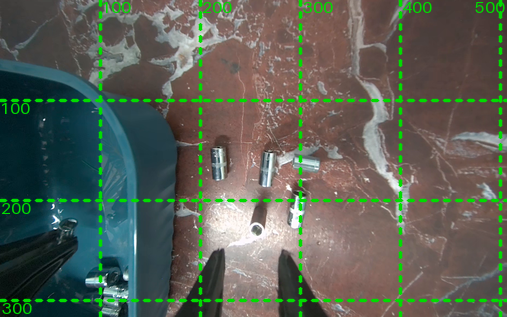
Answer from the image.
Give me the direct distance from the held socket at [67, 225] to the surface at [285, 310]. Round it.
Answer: 20 cm
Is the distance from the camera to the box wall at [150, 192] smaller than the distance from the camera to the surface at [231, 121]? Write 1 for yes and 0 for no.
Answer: 1
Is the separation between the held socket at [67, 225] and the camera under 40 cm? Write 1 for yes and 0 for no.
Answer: 1
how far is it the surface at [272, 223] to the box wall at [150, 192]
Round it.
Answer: 10 cm
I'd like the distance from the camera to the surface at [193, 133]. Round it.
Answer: 16 cm
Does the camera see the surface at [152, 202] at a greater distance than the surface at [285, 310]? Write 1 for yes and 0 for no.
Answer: 1
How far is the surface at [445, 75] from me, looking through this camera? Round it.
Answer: 12 cm
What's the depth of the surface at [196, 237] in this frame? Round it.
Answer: 18 cm
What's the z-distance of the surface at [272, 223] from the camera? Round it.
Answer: 16 cm
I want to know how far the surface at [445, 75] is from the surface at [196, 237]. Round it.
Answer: 23 cm
